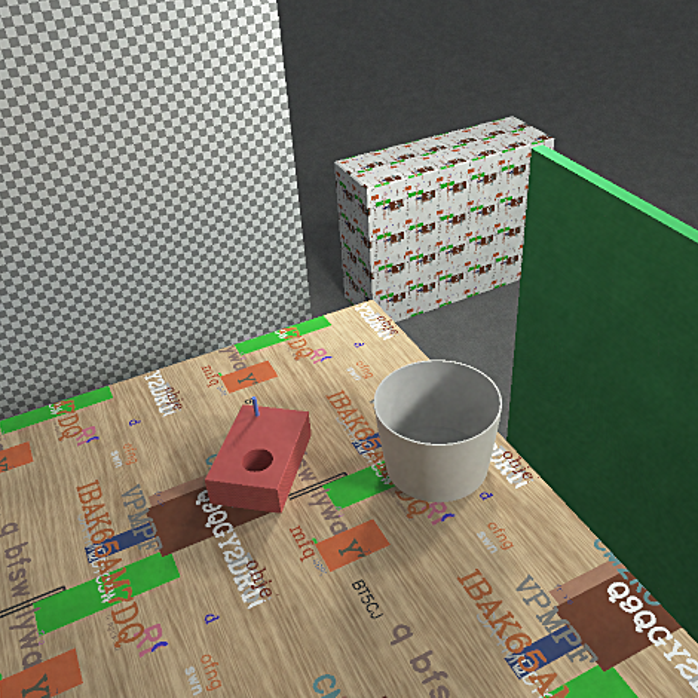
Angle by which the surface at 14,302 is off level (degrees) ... 90 degrees
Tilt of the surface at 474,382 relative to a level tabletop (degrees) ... 85 degrees
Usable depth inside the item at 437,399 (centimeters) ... 8.7 centimeters
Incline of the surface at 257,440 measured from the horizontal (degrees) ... 0 degrees
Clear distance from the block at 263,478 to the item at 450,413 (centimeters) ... 8.6 centimeters
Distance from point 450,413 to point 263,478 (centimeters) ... 21.9 centimeters
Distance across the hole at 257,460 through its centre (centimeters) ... 3.2 centimeters
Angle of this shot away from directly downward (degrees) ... 52 degrees
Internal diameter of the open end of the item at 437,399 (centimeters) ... 12.3 centimeters
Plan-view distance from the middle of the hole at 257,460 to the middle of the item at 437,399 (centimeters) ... 18.6 centimeters
